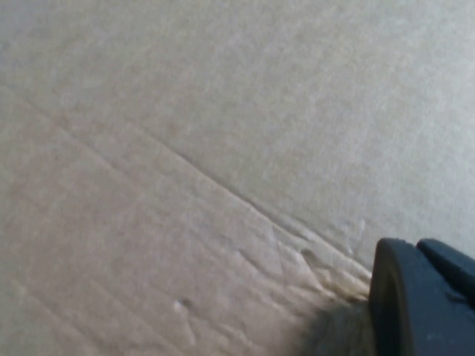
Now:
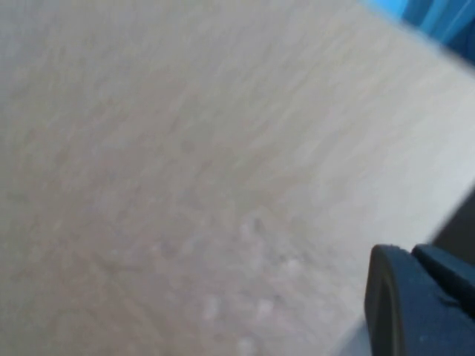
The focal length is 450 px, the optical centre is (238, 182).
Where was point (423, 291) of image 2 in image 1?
on the gripper
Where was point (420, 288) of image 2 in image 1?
on the gripper
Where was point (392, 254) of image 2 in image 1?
on the gripper
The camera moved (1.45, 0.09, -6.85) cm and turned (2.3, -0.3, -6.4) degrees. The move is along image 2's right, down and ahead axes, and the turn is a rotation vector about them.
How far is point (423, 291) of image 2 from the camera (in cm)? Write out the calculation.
In image 1: it moves with the camera, so can't triangulate
Depth ≈ 9.1 cm
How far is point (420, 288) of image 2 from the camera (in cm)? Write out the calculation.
In image 1: it moves with the camera, so can't triangulate
Depth ≈ 9.2 cm
